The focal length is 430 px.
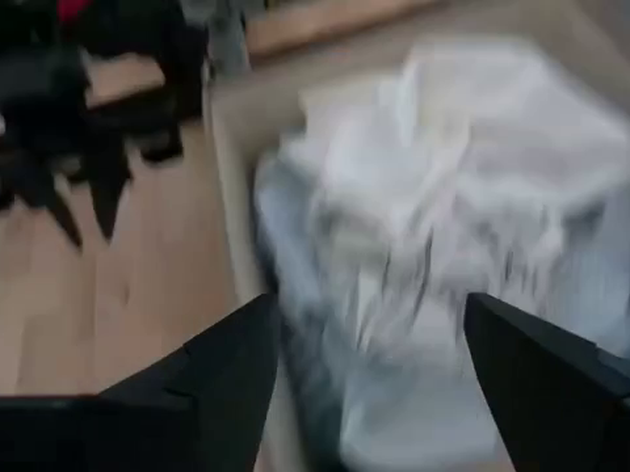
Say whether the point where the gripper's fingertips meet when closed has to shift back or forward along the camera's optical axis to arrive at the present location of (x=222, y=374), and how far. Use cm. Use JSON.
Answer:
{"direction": "back", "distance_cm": 4.2}

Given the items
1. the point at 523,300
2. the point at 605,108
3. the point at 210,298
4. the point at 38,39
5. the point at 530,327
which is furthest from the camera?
the point at 210,298

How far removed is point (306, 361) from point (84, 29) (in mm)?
365

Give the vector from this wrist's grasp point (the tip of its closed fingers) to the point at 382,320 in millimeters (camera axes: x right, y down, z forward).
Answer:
(23, 27, 122)

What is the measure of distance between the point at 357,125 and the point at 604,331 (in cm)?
18.6

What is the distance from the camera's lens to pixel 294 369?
0.863 feet

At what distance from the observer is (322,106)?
319 mm

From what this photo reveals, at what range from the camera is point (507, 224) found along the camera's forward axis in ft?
0.748

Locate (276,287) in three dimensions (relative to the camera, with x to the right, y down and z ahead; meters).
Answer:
(-0.025, 0.034, 0.279)

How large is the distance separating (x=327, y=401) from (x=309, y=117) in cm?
20.3

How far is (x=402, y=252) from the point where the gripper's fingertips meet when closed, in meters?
0.133

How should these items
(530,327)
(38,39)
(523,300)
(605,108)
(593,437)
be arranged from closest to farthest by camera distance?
1. (593,437)
2. (530,327)
3. (523,300)
4. (605,108)
5. (38,39)

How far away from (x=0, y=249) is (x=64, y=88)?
348 mm

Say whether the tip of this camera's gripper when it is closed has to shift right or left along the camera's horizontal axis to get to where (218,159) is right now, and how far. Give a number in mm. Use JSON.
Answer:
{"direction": "left", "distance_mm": 82}

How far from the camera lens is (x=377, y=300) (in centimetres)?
23.4

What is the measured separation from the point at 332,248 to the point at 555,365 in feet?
0.636

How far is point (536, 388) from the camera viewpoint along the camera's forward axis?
0.074m

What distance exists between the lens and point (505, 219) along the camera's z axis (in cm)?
22.9

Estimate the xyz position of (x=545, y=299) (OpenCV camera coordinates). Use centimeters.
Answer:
(12.3, 3.4, 22.2)

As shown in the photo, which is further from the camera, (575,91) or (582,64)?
(582,64)

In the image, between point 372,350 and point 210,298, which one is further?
point 210,298

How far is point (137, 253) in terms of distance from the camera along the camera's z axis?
51.3 centimetres

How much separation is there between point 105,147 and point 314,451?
0.919ft

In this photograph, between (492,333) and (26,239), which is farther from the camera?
(26,239)

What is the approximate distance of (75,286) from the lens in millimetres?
505

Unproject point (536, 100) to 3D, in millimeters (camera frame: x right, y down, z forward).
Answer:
(126, -77, 237)

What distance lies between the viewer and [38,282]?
51.7 centimetres
